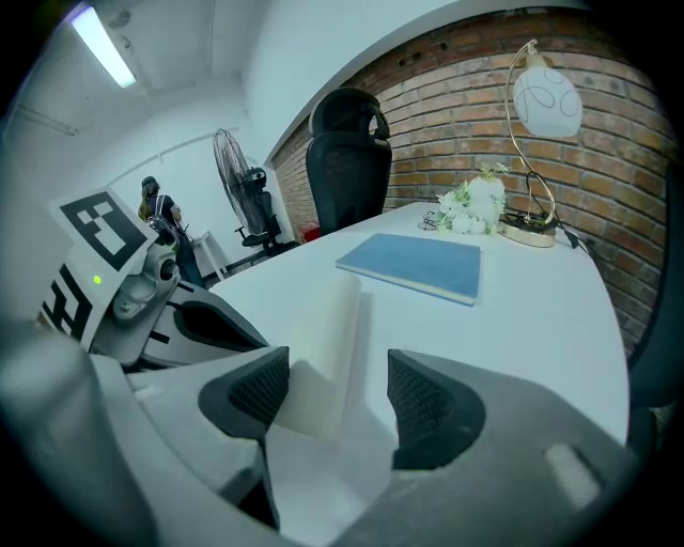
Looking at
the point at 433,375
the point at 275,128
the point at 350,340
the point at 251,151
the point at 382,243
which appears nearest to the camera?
the point at 433,375

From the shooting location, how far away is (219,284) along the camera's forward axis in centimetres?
34.3

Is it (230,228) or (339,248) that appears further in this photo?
(230,228)

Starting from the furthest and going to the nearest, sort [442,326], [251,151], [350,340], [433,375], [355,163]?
[251,151]
[355,163]
[442,326]
[350,340]
[433,375]

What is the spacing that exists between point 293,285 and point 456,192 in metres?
0.391

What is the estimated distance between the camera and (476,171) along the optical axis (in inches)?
16.60

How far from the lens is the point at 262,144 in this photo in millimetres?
1703

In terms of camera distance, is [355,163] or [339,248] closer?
[339,248]

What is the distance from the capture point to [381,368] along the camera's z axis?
0.410 feet

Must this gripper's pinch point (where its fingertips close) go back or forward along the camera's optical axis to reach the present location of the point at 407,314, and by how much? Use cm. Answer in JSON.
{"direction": "forward", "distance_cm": 6.1}

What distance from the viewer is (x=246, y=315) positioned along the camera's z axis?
221 mm

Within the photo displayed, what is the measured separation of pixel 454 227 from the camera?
1.023ft

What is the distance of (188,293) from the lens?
11.8cm

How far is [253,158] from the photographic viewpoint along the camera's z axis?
2031 mm

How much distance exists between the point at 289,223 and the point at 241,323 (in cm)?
275.0

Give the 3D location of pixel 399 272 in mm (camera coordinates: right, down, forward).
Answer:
(83, 1, 219)

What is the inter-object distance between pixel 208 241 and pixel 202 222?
0.318 meters

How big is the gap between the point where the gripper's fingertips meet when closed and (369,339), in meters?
0.061

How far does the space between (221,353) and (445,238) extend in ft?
1.271

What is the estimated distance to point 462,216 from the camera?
0.295m

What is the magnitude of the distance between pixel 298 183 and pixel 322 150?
156.2cm

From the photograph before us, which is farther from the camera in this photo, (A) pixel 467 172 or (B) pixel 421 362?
(A) pixel 467 172

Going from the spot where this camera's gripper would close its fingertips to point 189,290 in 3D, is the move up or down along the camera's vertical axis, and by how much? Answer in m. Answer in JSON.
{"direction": "up", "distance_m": 0.036}

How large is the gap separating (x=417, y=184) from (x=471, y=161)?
255 mm

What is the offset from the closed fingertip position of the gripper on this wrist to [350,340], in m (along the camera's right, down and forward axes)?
(0.015, 0.000, 0.014)

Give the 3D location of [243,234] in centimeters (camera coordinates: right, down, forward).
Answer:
(-145.8, -57.0, 223.8)

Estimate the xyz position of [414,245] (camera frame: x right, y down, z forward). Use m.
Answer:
(0.137, -0.050, 0.283)
